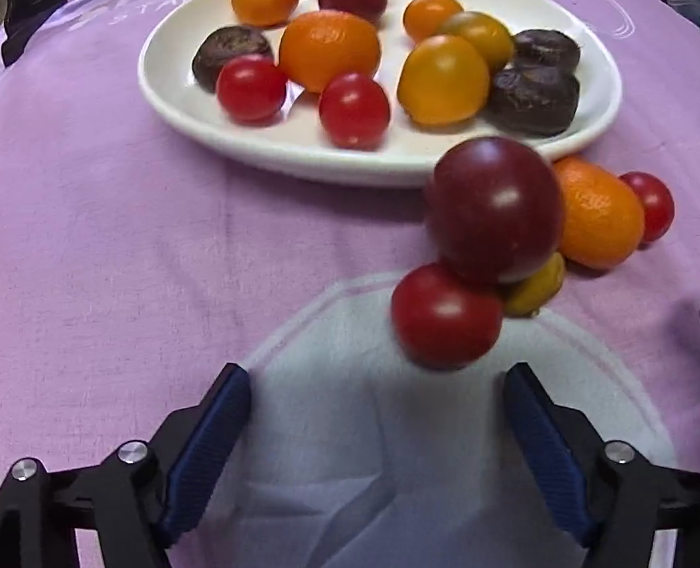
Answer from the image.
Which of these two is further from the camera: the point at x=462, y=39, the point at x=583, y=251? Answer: the point at x=462, y=39
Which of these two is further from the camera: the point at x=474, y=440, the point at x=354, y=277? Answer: the point at x=354, y=277
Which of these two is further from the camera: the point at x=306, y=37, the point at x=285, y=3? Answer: the point at x=285, y=3
